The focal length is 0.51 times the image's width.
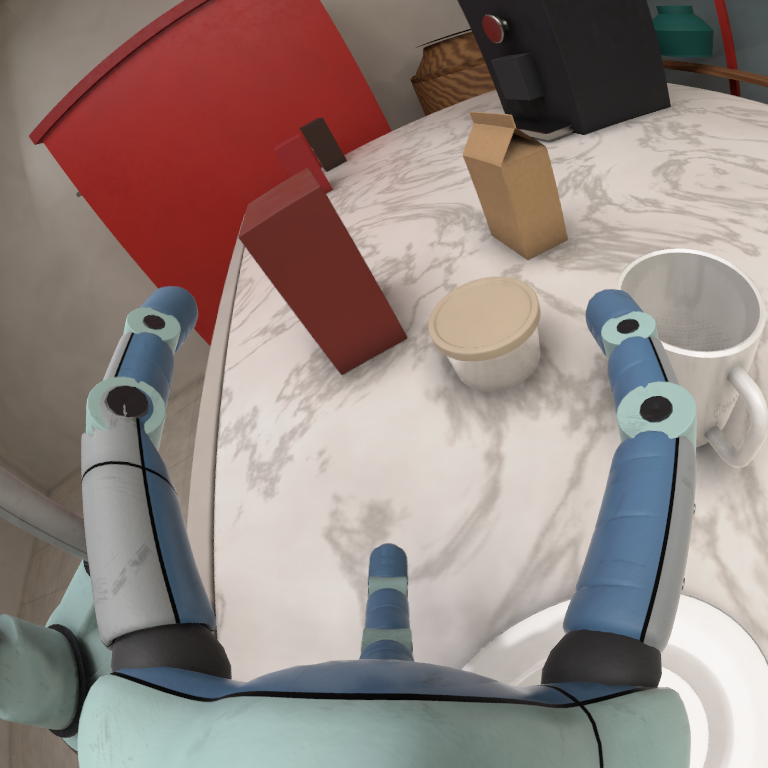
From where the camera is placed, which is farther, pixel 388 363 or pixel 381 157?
pixel 381 157

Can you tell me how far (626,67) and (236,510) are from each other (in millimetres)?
998

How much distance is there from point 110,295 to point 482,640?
2.837 metres

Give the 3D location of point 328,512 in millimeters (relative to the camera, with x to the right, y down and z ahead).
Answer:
(-45, 104, 300)

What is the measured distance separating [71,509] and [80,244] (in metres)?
2.267

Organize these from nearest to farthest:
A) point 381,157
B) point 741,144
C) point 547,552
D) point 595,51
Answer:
point 547,552, point 741,144, point 595,51, point 381,157

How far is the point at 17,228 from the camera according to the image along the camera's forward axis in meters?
1.600

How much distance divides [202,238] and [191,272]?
170 mm

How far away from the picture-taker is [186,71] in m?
1.011

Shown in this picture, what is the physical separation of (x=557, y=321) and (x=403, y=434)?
0.171 meters

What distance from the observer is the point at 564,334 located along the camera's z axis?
1.018 feet

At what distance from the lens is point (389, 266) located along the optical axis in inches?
20.42

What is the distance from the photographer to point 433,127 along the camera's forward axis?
1.043 meters

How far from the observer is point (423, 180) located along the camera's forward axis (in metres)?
0.709

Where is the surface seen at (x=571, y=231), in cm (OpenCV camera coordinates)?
(22.2, -18.0, 39.9)

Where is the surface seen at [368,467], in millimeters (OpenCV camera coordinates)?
(-13, 68, 313)

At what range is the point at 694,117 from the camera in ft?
1.581

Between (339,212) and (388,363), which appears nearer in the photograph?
(388,363)

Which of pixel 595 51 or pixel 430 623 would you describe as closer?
pixel 430 623

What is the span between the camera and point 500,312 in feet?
0.931

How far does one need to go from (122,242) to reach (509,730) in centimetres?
188.4

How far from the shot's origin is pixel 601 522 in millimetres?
58

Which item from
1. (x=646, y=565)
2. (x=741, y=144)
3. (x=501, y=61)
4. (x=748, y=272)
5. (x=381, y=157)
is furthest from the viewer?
(x=381, y=157)
